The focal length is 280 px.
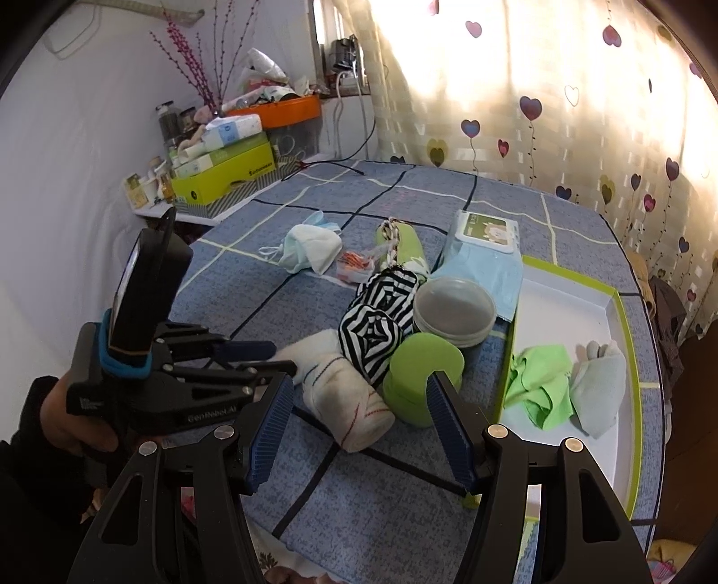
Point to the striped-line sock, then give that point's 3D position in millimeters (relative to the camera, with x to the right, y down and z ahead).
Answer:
(354, 404), at (-2, 67, 181)

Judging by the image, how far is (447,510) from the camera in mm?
152

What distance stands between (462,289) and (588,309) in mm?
208

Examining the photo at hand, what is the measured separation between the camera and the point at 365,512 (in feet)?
0.52

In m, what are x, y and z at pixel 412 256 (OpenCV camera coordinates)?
(0.064, -0.058, 0.316)

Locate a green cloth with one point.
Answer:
[538,382]

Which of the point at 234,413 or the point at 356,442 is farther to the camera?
the point at 356,442

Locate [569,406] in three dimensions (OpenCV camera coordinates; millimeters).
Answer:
(181, 87, 174)

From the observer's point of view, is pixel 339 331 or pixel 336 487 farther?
pixel 339 331

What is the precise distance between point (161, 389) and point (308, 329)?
17.7 cm

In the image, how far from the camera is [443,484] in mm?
166

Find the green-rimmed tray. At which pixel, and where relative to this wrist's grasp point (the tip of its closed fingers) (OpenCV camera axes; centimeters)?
(574, 306), offset (27.0, -3.6, 14.0)

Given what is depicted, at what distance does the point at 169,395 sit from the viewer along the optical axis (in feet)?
0.40

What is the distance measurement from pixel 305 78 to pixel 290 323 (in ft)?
2.69

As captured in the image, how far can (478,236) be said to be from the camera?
25.8 cm

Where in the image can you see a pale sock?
(597, 391)

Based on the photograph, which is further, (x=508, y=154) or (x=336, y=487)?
(x=508, y=154)

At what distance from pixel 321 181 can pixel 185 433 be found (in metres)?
0.56

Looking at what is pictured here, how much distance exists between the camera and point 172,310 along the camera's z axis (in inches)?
12.99

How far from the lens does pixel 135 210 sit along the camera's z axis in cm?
80.7

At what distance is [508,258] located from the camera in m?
0.24
